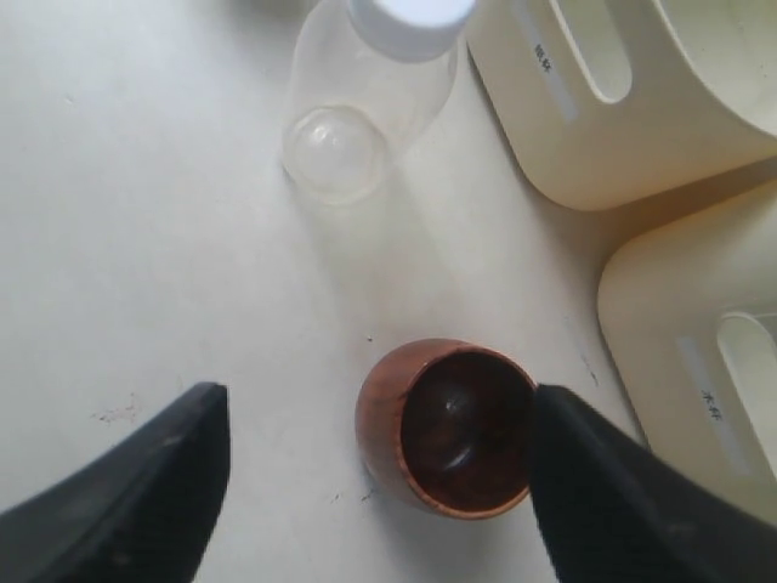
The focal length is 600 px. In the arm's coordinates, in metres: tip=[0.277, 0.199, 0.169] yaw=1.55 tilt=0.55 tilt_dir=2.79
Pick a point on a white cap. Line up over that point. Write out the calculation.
White cap: pixel (414, 30)
Spot straight below the gripper: (304, 388)
Error right in the picture ~ 0.015 m
Error up in the picture ~ 0.110 m
Picture right, in the arm's axes = (cos(yaw), sin(yaw)) = (cos(1.55), sin(1.55)) = (0.021, 1.000)
Picture up, in the arm's axes = (-sin(yaw), cos(yaw)) = (-1.000, 0.021)
Move = error right * picture right + error up * picture up = 0.015 * (0.021, 1.000) + 0.110 * (-1.000, 0.021) = (-0.110, 0.017) m
Target = tip + move = (0.277, 0.199) + (-0.110, 0.017) = (0.167, 0.216) m
Distance to move = sqrt((-0.110)**2 + 0.017**2) = 0.111 m
Lined up to begin with (within 0.02 m)? 0.111 >= 0.02, so no
